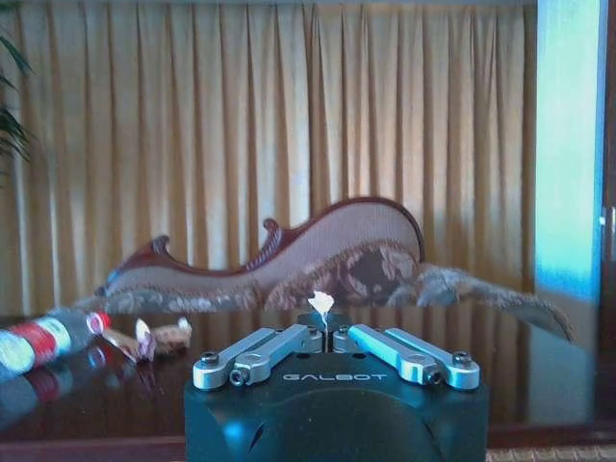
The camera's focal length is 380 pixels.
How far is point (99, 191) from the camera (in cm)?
243.0
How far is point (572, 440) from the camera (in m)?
0.37
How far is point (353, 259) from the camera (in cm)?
171.9
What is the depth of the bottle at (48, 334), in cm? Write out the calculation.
Real size ≈ 5.9 cm
Edges: (41, 318), (57, 356)
Size in pixels = √((57 - 41)² + (356 - 318)²) = 41 px
Depth = focal length × real size / size in pixels = 380 × 5.9 / 41 = 54.7 cm
